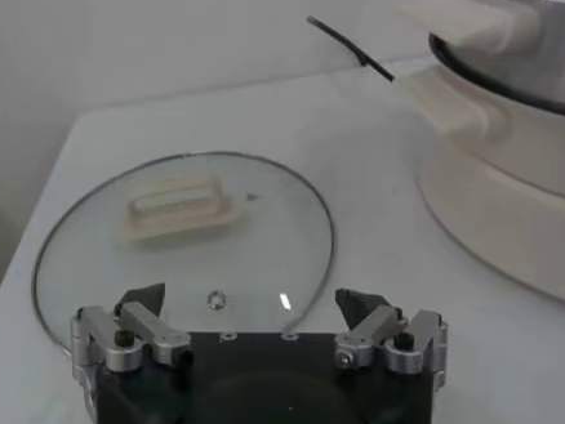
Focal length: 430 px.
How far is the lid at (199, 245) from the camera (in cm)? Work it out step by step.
Physical size ≈ 28.0 cm
Edges: (38, 258), (334, 235)
Size in pixels = sqrt((334 - 38)^2 + (258 - 235)^2) = 297 px
Distance = focal length * physical size / size in pixels = 430 * 28.0 / 297 = 40.5 cm
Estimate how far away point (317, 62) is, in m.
0.648
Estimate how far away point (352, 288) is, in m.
0.338
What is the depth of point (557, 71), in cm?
23.4
